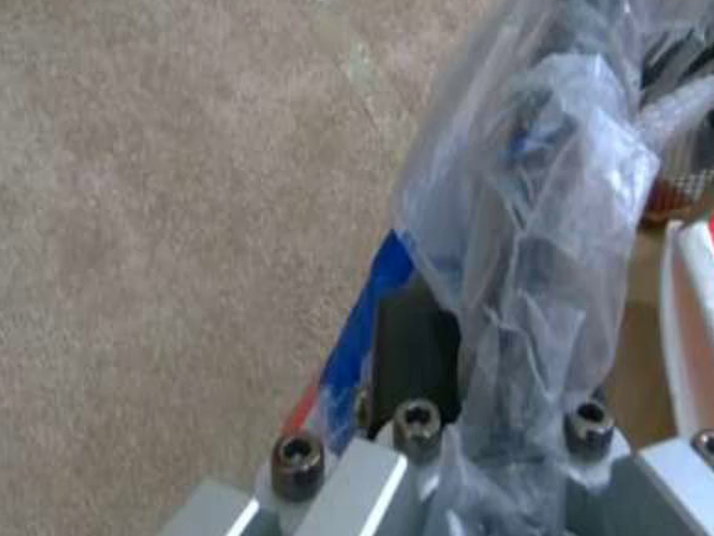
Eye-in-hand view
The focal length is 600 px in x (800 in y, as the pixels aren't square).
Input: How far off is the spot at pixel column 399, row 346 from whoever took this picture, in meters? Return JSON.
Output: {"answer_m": 0.116}
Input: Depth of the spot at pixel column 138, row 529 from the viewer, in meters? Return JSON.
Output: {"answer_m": 0.407}
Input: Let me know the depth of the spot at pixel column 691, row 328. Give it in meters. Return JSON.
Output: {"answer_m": 0.115}
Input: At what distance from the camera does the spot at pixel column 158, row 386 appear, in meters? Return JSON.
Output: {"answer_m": 0.450}
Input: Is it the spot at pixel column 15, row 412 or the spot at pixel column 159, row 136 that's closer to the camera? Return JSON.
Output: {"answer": "spot at pixel column 15, row 412"}
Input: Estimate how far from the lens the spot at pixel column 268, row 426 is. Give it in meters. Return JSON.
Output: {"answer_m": 0.456}
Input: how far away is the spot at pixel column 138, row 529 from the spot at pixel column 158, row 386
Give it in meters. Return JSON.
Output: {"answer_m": 0.077}
